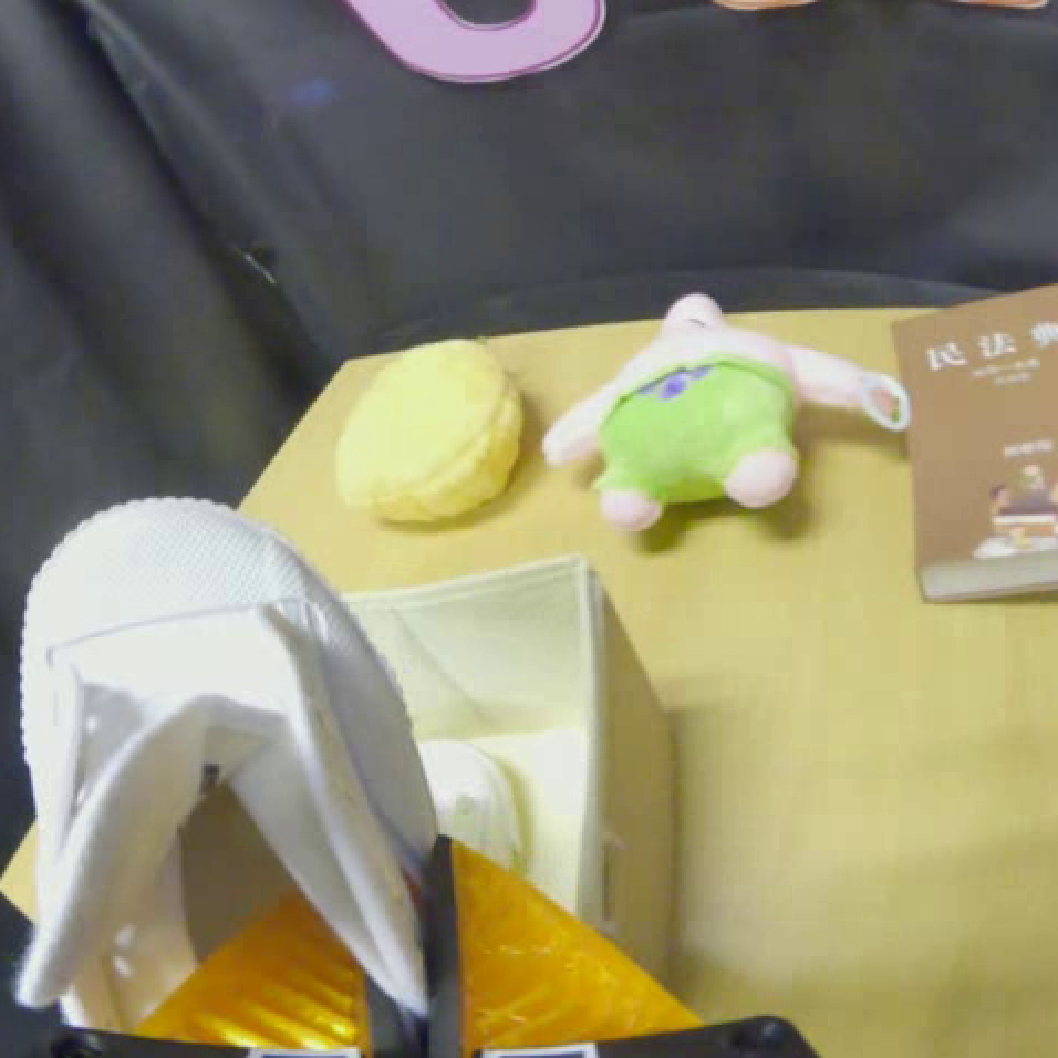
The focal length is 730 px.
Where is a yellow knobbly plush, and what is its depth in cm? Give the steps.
Location: (428, 452)
Opposite edges: (344, 430), (519, 430)
Span in pixels = 519 − 344 = 175 px
Actual span ≈ 14.0 cm
Distance = focal length × actual span ÷ span in pixels = 730 × 14.0 ÷ 175 = 58.4 cm
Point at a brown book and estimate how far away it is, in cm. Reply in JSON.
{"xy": [1008, 379], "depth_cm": 35.3}
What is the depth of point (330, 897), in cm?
9.8
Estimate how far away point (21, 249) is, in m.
0.681
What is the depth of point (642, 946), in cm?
24.2
